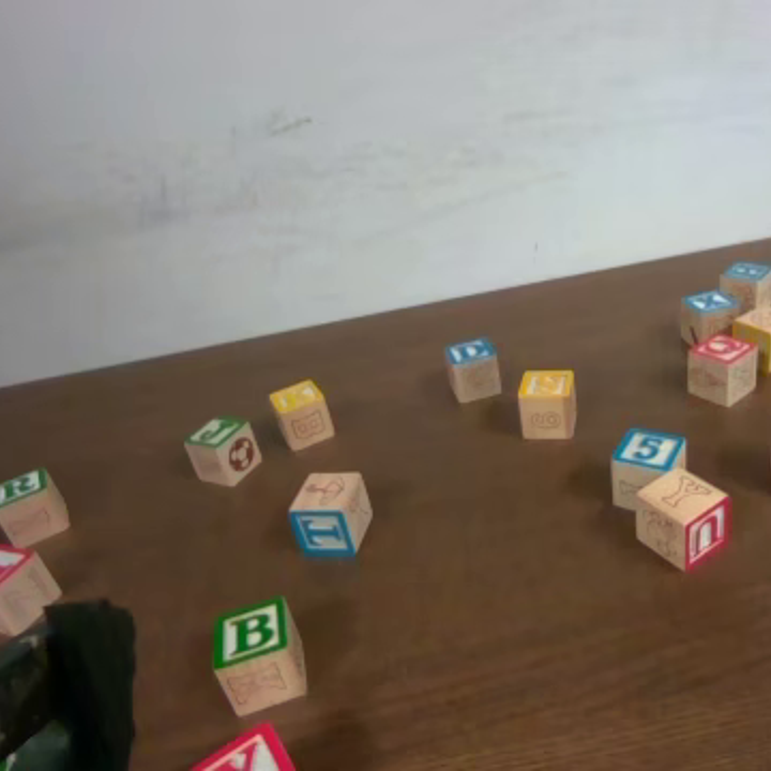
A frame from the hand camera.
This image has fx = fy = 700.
### If something struck the blue-sided cube located at 649,452 on its left as seen in the photo, would the blue-sided cube located at 649,452 move toward the middle or the edge of the frame? Return JSON.
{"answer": "the edge"}

### Which sideways direction, right or left, would not bring the gripper nearer to the yellow-faced wooden cube located at 549,384 as the camera sees it? Return JSON.
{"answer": "left"}

